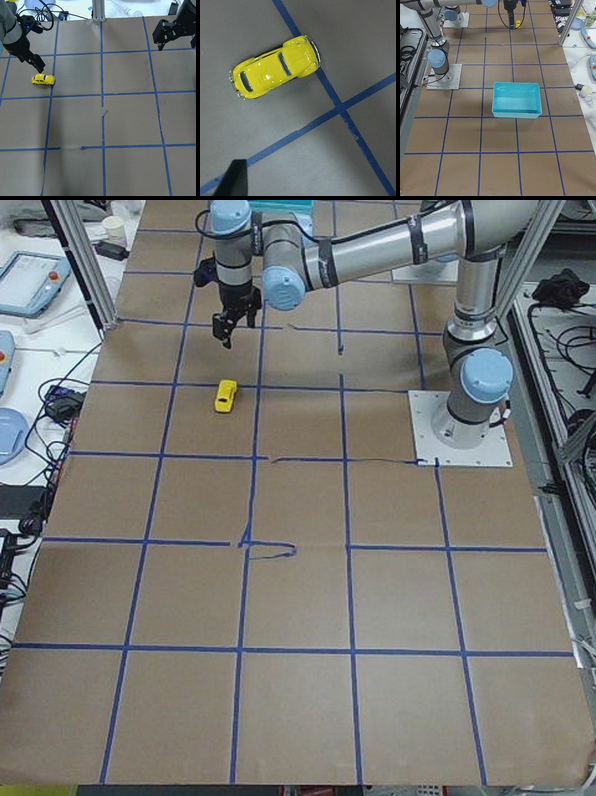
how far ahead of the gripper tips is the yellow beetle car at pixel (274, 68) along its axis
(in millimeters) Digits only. 158
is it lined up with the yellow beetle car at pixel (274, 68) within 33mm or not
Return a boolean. False
